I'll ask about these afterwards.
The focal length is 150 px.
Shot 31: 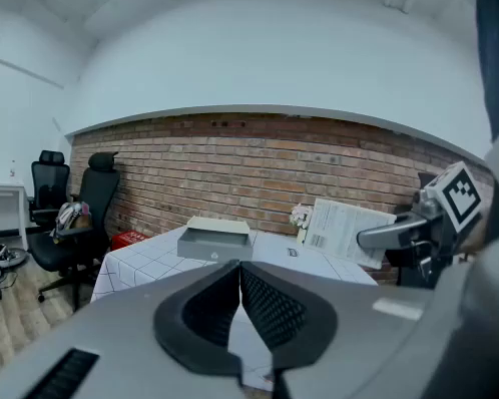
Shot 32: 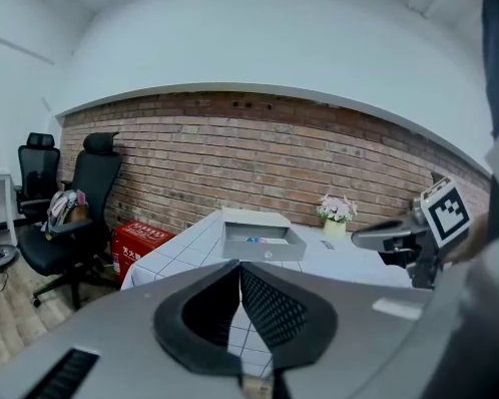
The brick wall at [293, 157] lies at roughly 0.782 m from the camera.
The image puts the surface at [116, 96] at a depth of 0.717 m.
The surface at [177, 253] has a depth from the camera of 0.360 m.
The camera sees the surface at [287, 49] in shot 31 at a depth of 0.622 m.
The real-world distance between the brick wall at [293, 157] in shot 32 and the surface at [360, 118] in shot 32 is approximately 0.481 m.
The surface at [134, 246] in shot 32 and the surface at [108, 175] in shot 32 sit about 0.480 m from each other.
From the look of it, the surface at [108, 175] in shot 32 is 0.720 m from the camera.
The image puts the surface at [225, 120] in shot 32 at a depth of 0.788 m.
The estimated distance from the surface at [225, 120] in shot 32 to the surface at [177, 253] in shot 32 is 0.734 m.
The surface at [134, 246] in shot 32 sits 0.735 m from the camera.
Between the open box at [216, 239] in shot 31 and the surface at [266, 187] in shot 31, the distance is 0.421 m.
